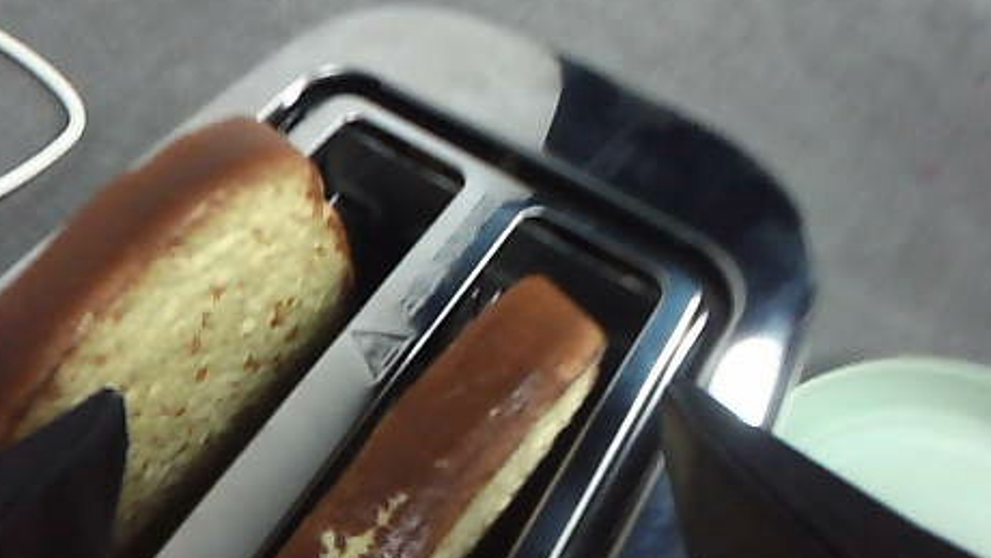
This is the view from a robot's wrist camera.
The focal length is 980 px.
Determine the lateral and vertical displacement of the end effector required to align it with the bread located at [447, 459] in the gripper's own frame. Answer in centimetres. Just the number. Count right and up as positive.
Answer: 0.7, -2.3
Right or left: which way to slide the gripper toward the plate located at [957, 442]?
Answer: right
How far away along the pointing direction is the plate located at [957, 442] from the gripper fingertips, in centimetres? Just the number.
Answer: 23.3
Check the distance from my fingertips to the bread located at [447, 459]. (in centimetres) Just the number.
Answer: 3.1
